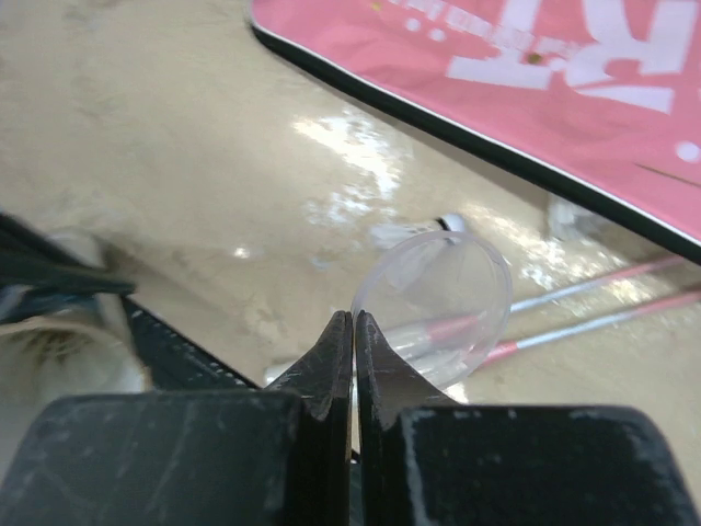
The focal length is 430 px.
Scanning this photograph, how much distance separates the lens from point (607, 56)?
1.108ft

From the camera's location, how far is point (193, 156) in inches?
18.30

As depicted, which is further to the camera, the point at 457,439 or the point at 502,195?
the point at 502,195

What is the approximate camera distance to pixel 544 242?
372mm

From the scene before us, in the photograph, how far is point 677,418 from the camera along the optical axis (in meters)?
0.344

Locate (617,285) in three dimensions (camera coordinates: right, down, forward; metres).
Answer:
(0.215, 0.013, 0.356)

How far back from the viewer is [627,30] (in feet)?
1.114

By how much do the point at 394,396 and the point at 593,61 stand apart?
36.8 cm

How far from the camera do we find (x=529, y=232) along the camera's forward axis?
1.232 feet

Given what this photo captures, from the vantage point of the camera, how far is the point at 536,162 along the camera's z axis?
31.9 centimetres

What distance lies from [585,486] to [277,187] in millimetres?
432

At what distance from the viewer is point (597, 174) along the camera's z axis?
0.306m

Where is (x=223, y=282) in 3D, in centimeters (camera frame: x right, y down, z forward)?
(-14.2, 1.3, 45.3)

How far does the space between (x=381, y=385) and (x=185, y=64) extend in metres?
0.498

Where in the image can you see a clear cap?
[444,296]

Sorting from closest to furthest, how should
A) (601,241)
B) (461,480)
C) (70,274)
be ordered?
(461,480) → (70,274) → (601,241)

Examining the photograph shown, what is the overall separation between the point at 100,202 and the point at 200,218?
13.8 centimetres

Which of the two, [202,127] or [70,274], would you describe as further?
[202,127]
